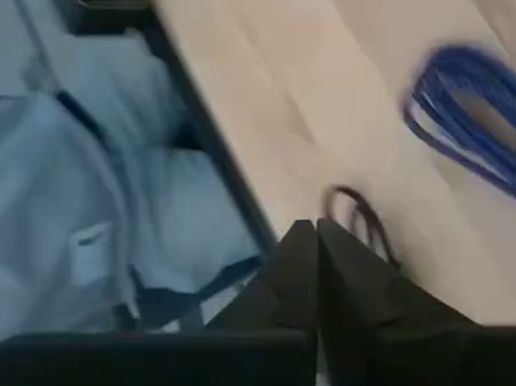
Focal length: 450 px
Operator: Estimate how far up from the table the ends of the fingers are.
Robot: 9.4 centimeters
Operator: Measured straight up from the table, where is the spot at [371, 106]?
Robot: 0.0 centimeters
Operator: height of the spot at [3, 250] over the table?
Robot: 4.1 centimeters
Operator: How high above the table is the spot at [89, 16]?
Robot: 4.2 centimeters
